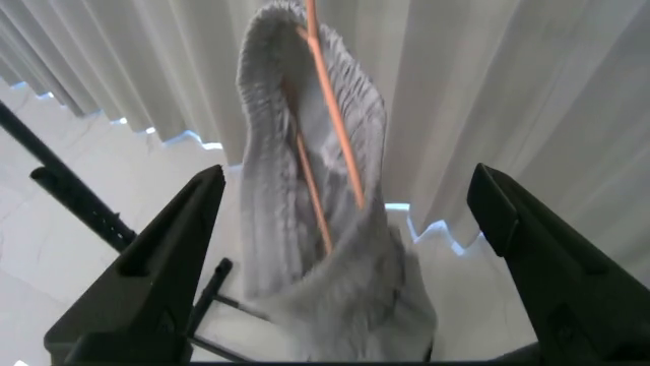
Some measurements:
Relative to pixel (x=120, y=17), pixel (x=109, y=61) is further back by 6.8 inches.
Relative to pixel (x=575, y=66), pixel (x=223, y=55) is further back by 15.0 inches.
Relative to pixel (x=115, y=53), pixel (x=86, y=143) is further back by 13.9 inches.
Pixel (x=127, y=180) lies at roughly 55.2 inches from the camera.
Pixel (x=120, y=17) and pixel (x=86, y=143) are 28.7 inches apart.
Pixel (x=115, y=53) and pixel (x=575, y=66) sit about 54.8 inches from each other.
